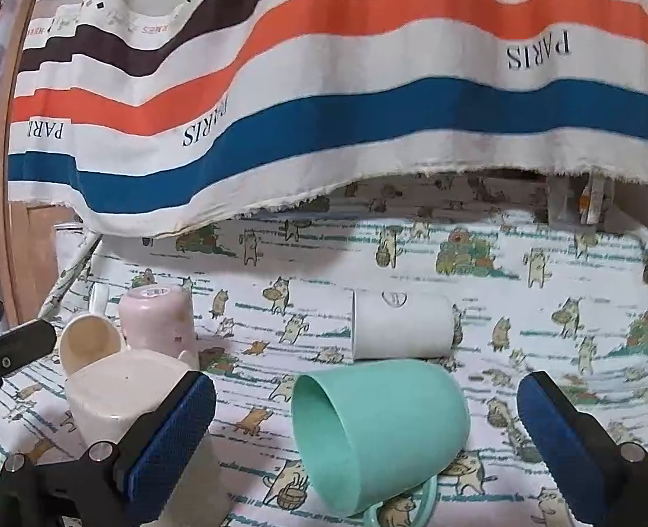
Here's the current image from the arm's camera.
- depth of the surface at (193, 112)
I need it in centimetres. Answer in JSON.
- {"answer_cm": 49.5}
- depth of the surface at (401, 308)
I need it in centimetres. Answer in JSON.
- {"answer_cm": 38.2}
- depth of the surface at (106, 424)
I need it in centimetres. Answer in JSON.
- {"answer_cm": 12.9}
- depth of the surface at (623, 446)
I need it in centimetres. Answer in JSON.
- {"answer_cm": 5.4}
- depth of the surface at (248, 103)
I need it in centimetres. Answer in JSON.
- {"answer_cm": 38.6}
- depth of the surface at (341, 429)
I need it in centimetres. Answer in JSON.
- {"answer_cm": 23.8}
